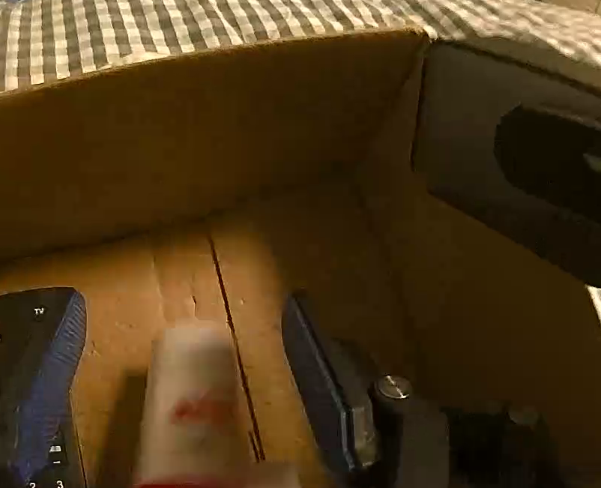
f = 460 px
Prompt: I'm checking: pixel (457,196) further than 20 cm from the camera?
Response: no

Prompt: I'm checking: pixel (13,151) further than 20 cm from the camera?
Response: no

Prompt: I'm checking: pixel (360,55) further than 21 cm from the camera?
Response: no

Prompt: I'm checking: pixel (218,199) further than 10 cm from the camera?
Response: yes

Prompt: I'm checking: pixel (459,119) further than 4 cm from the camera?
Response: yes

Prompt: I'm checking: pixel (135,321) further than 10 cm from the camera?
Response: yes

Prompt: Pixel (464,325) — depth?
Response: Approximately 19.4 cm.

